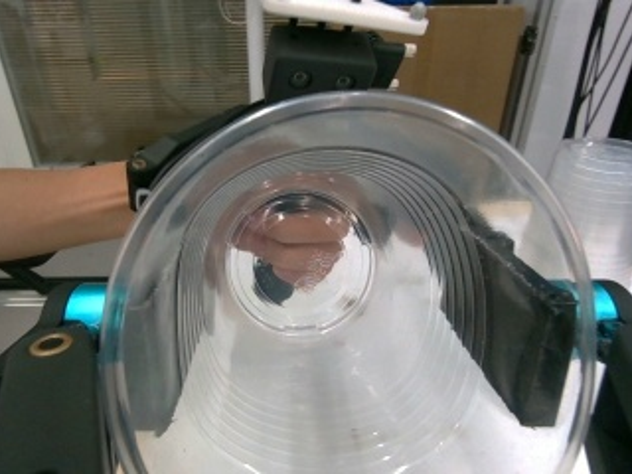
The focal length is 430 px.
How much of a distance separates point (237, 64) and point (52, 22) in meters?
0.819

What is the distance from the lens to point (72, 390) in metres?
0.054

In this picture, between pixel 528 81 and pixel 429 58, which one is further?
pixel 528 81

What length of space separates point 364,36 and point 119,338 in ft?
0.508

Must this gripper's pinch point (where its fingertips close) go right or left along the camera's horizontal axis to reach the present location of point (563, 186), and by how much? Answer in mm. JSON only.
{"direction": "right", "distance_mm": 134}

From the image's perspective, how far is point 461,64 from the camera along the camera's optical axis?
1874mm

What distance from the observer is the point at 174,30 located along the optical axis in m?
1.871

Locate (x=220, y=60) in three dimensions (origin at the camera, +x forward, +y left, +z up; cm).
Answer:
(197.1, 45.0, 82.7)

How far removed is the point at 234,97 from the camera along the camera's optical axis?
2.064 meters

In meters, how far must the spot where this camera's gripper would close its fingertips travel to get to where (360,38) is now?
0.108

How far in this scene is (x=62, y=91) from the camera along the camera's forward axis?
189.4 cm

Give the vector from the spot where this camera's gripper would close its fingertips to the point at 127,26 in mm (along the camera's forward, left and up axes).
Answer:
(1712, 834, 938)

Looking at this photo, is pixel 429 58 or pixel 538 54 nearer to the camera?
pixel 429 58

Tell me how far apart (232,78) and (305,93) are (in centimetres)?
201.6

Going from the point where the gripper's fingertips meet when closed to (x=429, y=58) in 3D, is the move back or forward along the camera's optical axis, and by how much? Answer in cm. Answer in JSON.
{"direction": "forward", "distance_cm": 170.8}

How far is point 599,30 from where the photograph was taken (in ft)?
3.878

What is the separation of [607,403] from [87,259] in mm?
1992

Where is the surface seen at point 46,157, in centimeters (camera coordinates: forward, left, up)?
(200.9, 133.3, 39.6)

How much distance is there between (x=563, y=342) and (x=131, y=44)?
2.174 meters

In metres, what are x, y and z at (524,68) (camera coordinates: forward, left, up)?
(2.054, -0.954, 0.779)

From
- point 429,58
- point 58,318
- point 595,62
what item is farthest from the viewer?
point 429,58

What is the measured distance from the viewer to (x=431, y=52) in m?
1.810

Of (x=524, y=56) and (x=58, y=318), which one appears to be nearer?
(x=58, y=318)

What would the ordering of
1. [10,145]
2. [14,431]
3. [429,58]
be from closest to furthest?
[14,431]
[429,58]
[10,145]

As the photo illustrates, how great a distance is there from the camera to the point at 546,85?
2063mm

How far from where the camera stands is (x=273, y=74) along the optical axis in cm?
16.3

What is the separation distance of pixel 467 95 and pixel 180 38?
4.282 ft
